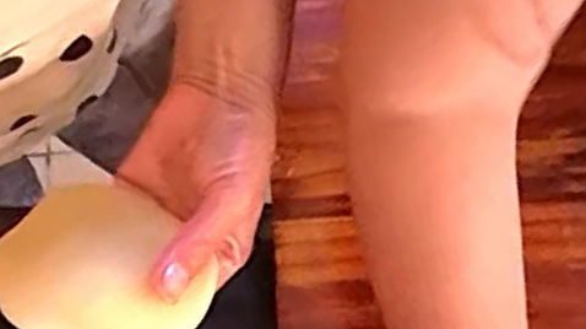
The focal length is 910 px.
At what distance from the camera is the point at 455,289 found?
16.44 inches

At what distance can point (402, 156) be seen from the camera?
0.42m

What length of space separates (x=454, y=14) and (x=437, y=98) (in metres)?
0.04

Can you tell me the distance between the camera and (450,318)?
16.52 inches

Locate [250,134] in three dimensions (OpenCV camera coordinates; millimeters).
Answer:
(-21, -15, 442)

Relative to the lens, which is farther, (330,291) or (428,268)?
(330,291)

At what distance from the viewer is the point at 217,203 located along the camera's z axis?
41.4cm

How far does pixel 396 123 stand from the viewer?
0.42 metres

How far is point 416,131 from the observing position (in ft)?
1.35

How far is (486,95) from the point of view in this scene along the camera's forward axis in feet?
1.31

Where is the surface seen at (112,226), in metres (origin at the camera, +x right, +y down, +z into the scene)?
(-0.084, 0.029, 0.426)

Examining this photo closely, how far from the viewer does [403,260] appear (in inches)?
16.94

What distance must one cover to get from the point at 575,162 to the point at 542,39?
225mm

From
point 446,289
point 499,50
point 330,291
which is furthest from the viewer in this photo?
point 330,291

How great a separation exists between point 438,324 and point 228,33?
172mm

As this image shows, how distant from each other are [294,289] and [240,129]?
0.549 ft

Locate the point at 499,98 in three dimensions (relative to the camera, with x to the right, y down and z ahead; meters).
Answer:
(0.093, -0.030, 0.407)

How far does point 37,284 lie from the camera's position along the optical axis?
38.5 cm

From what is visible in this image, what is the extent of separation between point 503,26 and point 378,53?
7.2 cm

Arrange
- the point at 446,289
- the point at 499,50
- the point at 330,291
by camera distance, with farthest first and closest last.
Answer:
1. the point at 330,291
2. the point at 446,289
3. the point at 499,50

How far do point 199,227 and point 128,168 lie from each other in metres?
0.08

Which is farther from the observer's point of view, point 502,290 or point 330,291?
point 330,291

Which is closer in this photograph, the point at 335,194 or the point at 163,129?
the point at 163,129
